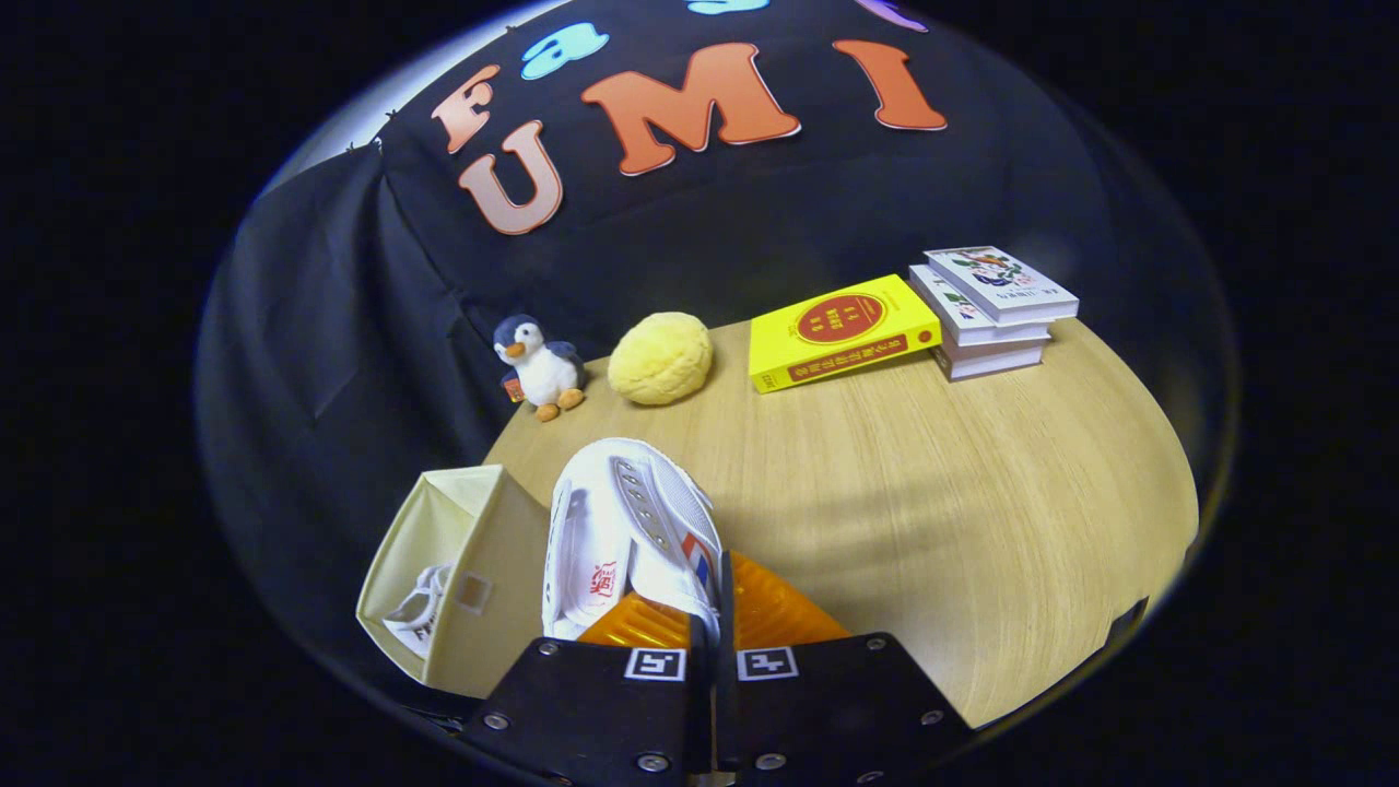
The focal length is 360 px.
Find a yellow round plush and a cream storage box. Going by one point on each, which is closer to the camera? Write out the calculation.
Yellow round plush: at (660, 359), depth ≈ 48.5 cm
Cream storage box: at (481, 558), depth ≈ 20.6 cm
Depths: 20.6 < 48.5
Answer: cream storage box
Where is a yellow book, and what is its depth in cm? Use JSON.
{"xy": [842, 332], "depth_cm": 44.5}
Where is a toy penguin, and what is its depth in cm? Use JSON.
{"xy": [540, 366], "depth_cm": 59.7}
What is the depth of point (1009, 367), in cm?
34.2
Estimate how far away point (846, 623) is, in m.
0.228
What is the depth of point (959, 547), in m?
0.234
